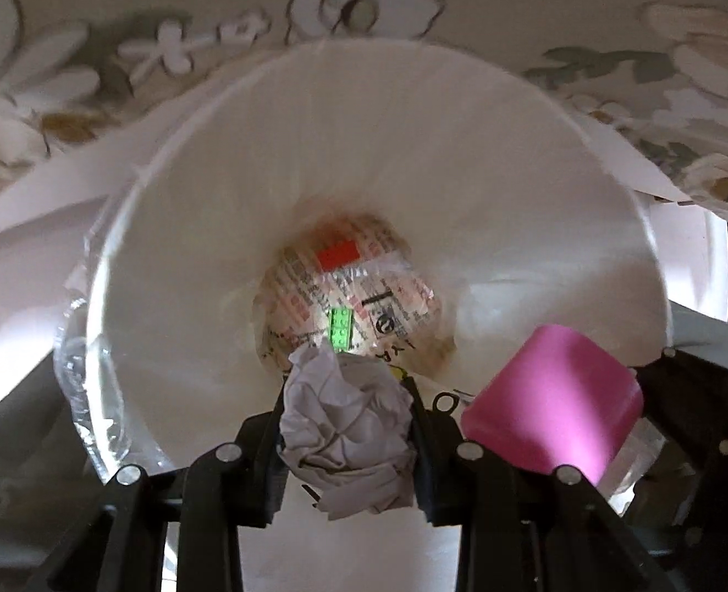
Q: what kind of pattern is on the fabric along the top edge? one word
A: floral
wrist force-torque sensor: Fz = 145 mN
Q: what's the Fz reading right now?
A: Fz is reading 145 mN.
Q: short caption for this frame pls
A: Gripper holding crumpled paper over a bin
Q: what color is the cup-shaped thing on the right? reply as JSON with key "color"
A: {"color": "pink"}
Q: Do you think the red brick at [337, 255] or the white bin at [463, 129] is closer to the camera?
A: The white bin
